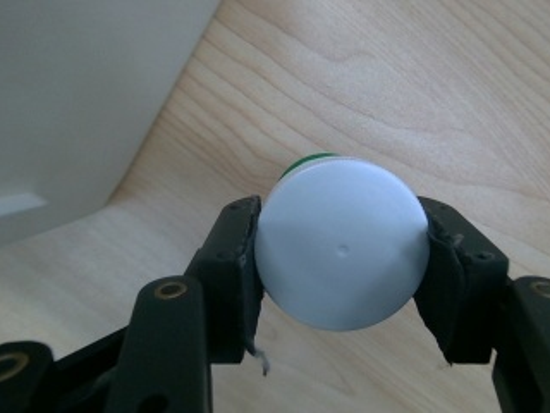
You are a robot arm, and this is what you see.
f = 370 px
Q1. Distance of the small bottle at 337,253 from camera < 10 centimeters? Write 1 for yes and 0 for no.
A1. 1

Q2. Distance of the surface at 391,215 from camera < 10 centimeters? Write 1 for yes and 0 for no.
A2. 1

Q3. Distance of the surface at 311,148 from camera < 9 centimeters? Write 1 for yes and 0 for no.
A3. 0

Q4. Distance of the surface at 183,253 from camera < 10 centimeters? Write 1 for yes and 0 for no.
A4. 0

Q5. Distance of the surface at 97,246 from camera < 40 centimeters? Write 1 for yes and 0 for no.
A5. 1

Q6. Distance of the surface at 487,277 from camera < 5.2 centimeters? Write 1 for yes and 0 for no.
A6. 0

